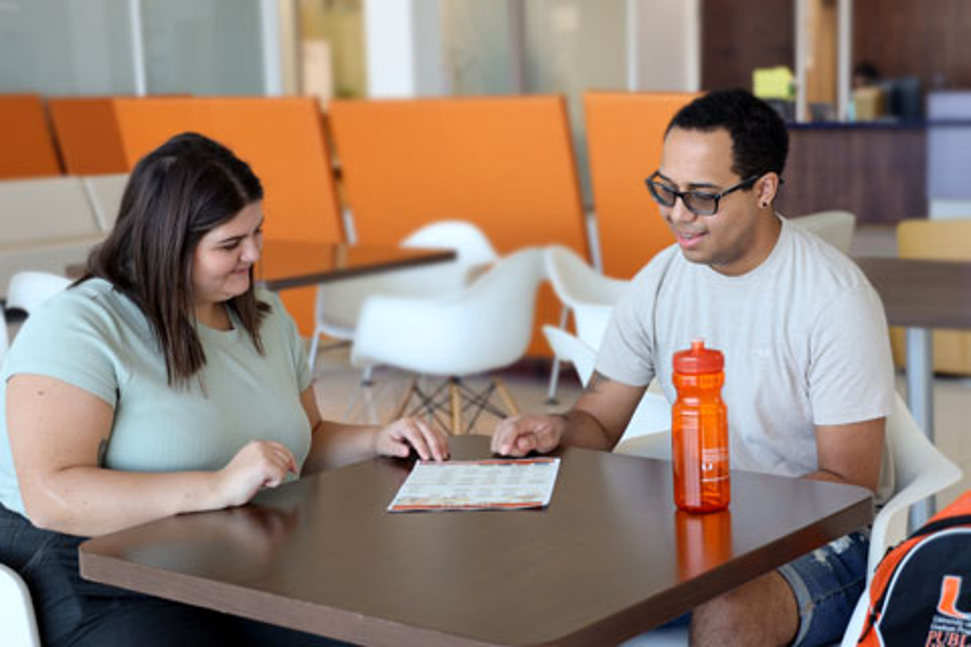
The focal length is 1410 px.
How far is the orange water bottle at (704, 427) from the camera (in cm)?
180.1
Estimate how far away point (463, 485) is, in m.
2.02
